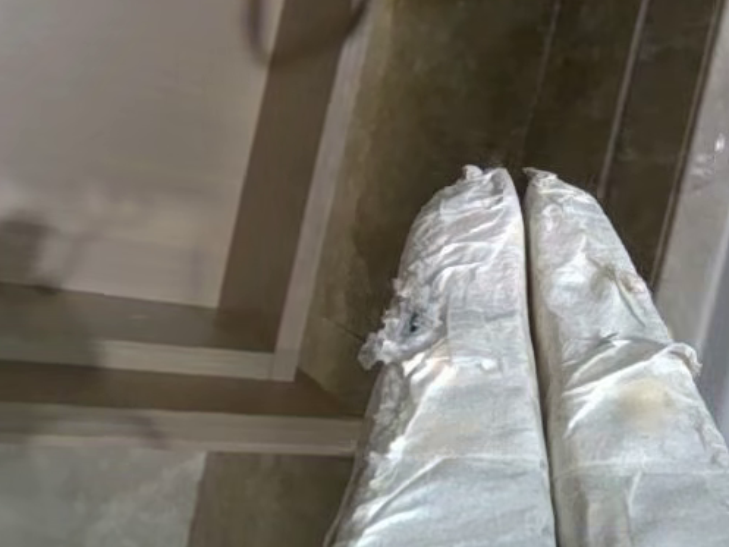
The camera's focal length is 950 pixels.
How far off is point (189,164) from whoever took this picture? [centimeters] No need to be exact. Approximately 61 cm
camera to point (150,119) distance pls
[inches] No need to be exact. Approximately 23 in
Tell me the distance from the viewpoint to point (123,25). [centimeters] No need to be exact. Approximately 58 cm
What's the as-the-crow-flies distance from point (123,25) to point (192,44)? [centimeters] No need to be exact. Approximately 4 cm
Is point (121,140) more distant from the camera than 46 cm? Yes
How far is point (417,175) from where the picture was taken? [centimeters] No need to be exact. Approximately 63 cm
